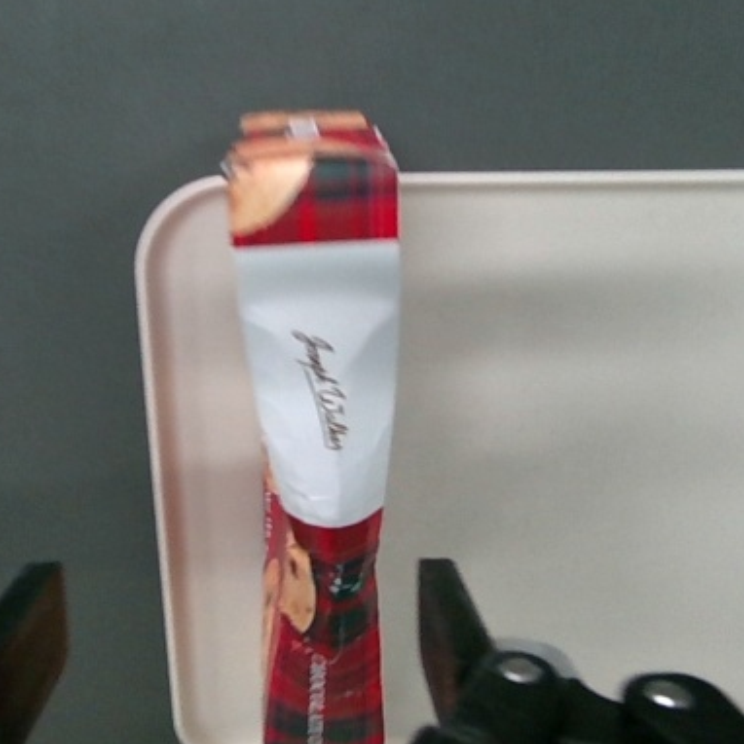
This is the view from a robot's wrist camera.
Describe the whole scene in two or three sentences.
A red tartan package with pictures of cookies and a white panel bearing a signature lies across the left side of a pale tray. The tray rests on a dark grey surface. Dark gripper fingers reach in from the bottom of the view, on either side of the package.
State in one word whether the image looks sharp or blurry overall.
Blurry
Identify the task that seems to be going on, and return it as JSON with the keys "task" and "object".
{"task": "picking up or placing an object at a tray", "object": "red tartan snack package"}
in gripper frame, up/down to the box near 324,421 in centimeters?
2.8 cm up
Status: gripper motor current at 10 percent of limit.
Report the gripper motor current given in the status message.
10 percent of limit
